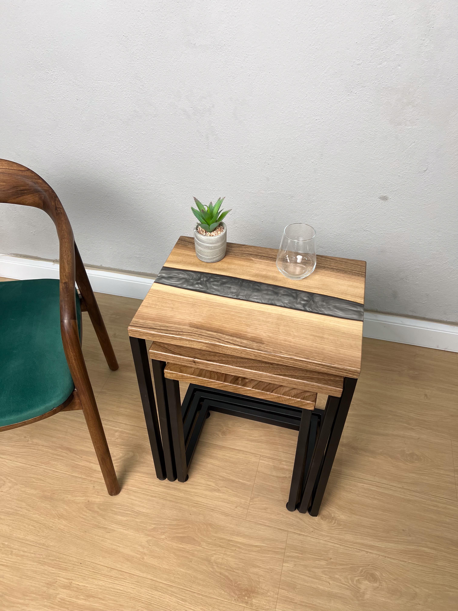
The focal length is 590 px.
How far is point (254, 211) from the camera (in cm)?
157.1
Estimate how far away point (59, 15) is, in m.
1.349
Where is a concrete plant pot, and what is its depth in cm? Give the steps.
Position in the image: (210, 245)
Opposite edges: (195, 252), (226, 239)
Span in the image = √((226 − 195)² + (252 − 239)²) = 34 px
True span ≈ 6.9 cm
Depth = focal length × true span ÷ span in the image = 590 × 6.9 ÷ 34 = 119.7 cm
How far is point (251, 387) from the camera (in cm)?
113.7
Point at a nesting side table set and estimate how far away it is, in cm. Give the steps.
Position in the image: (251, 356)
Opposite edges: (129, 327), (356, 380)
Span in the image = √((356 − 129)² + (380 − 327)²) = 233 px
True span ≈ 45.7 cm
Depth = focal length × true span ÷ span in the image = 590 × 45.7 ÷ 233 = 115.7 cm
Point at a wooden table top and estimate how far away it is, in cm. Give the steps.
Position in the image: (259, 309)
Opposite edges: (147, 294), (361, 320)
Span in the image = √((361 − 147)² + (320 − 294)²) = 216 px
True span ≈ 42.0 cm
Depth = focal length × true span ÷ span in the image = 590 × 42.0 ÷ 216 = 114.7 cm
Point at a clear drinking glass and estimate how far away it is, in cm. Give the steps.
Position in the image: (297, 251)
Opposite edges: (294, 279), (300, 223)
Span in the image = √((300 − 294)² + (279 − 223)²) = 56 px
True span ≈ 11.5 cm
Depth = focal length × true span ÷ span in the image = 590 × 11.5 ÷ 56 = 121.2 cm
